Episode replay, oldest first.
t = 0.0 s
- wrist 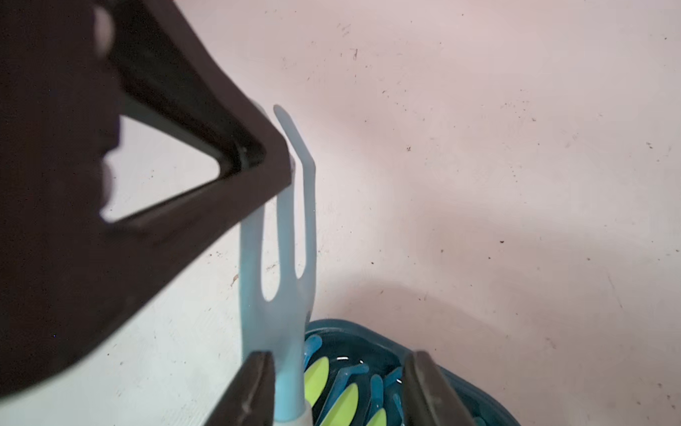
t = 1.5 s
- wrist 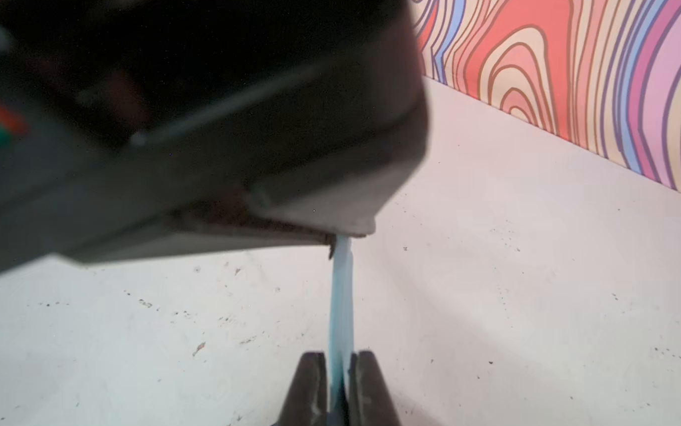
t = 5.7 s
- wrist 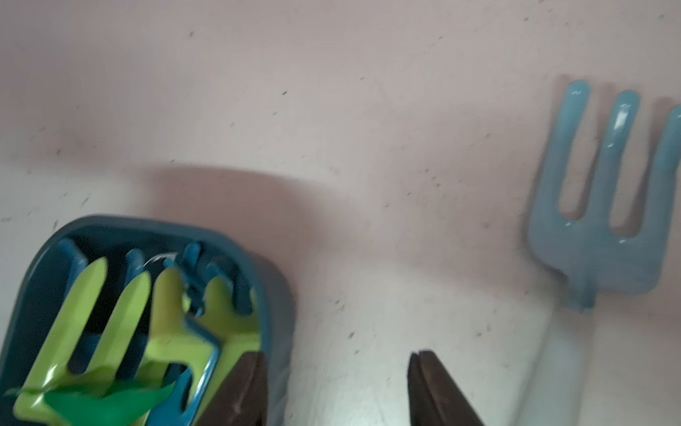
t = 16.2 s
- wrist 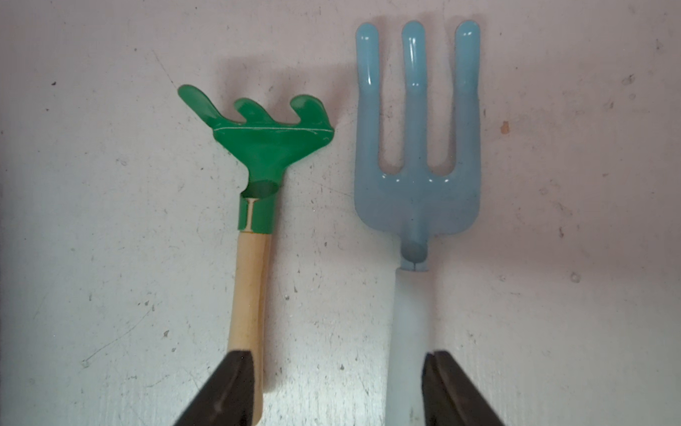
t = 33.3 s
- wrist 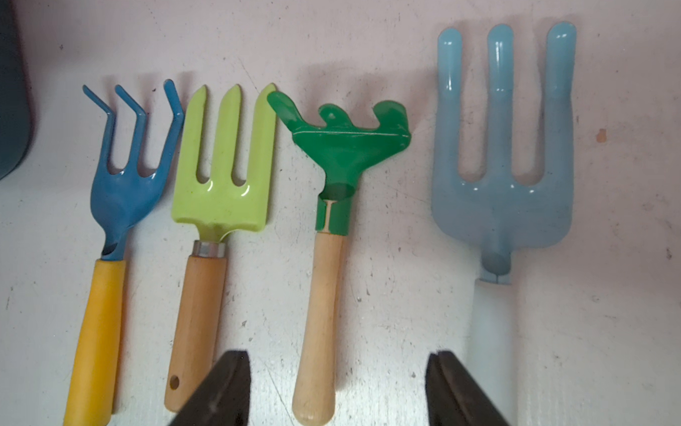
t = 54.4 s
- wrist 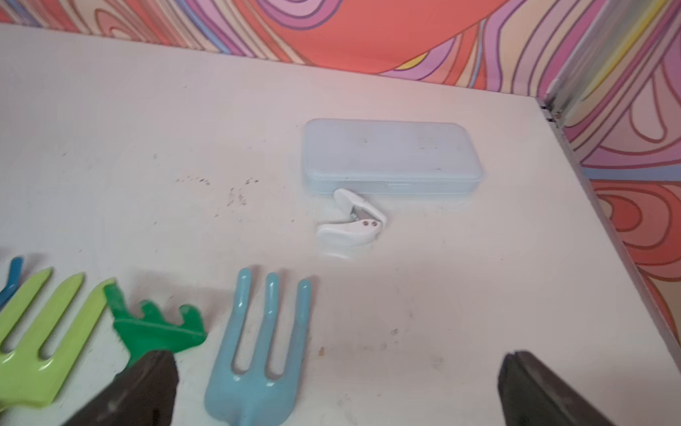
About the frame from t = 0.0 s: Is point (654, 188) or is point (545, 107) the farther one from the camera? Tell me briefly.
Probably point (545, 107).
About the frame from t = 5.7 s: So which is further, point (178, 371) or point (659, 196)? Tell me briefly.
Farther: point (178, 371)
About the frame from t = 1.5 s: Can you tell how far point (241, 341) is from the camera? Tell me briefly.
Point (241, 341) sits about 26.9cm away.
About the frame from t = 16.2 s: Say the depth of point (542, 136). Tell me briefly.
17.1cm.
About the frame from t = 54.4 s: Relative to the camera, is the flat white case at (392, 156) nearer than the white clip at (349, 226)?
no
